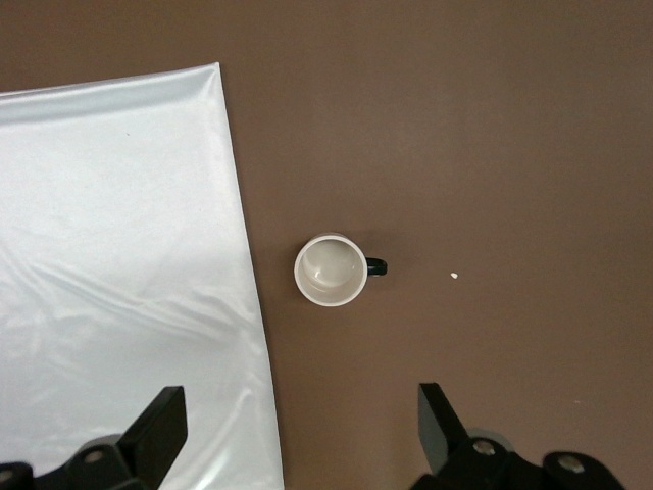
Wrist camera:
How far am I from the mug located at column 332, row 270, measured at the fingertips?
=> 43.4 cm
